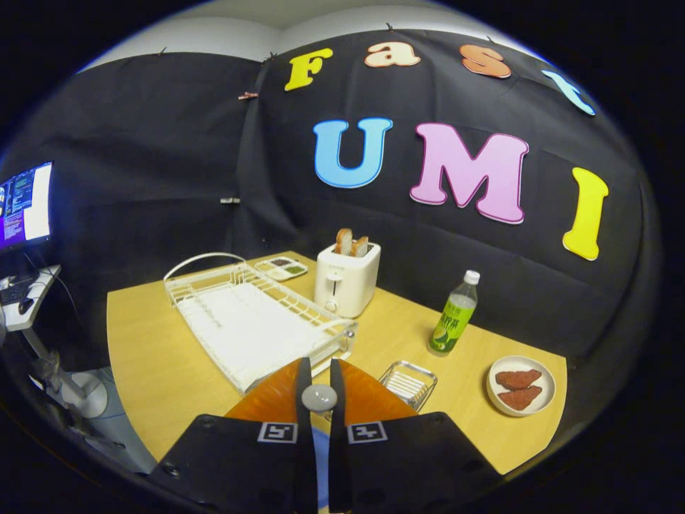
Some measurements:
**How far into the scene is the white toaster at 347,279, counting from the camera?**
0.492 m.

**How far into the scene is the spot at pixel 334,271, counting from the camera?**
0.489 m.

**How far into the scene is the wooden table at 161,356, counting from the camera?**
0.298 m.

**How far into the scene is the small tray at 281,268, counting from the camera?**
0.732 m.

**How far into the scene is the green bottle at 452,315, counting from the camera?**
0.390 m.

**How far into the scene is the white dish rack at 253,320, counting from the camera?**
0.449 m.

